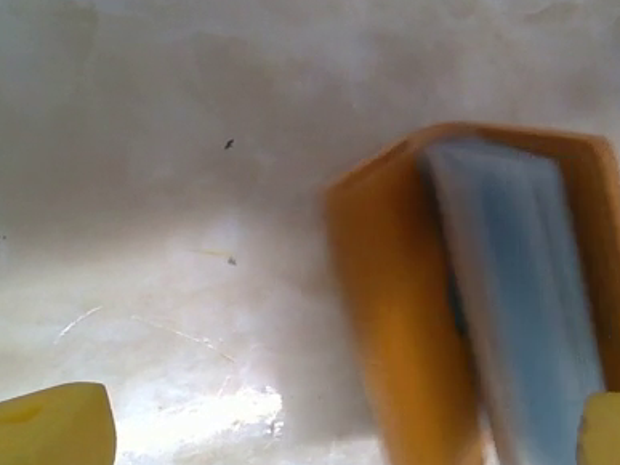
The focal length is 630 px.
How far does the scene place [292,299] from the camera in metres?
0.18

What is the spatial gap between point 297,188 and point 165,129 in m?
0.04

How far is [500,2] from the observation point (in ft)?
0.65

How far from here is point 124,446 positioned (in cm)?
17.2

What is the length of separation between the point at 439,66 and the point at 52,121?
11.2cm

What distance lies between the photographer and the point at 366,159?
0.612ft

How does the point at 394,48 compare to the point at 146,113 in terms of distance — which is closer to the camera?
the point at 146,113

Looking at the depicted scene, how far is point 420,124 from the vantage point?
192 millimetres

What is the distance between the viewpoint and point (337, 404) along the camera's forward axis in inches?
7.61

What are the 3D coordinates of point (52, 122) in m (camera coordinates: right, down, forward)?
(-0.063, -0.027, 0.156)

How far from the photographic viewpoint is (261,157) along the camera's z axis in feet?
0.58

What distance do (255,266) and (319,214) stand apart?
24 mm

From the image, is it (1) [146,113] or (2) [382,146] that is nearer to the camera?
(1) [146,113]

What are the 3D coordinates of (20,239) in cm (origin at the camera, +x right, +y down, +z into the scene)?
(-7.0, 0.2, 15.7)

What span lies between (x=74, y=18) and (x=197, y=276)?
0.07 m

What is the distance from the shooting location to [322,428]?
19.2 centimetres

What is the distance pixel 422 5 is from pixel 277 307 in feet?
0.33

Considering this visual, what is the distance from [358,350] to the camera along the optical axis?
19.4 cm

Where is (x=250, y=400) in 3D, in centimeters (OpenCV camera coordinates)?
(-1.7, 4.7, 18.3)

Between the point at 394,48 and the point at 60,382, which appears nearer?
the point at 60,382

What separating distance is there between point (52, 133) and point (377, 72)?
9.1 centimetres
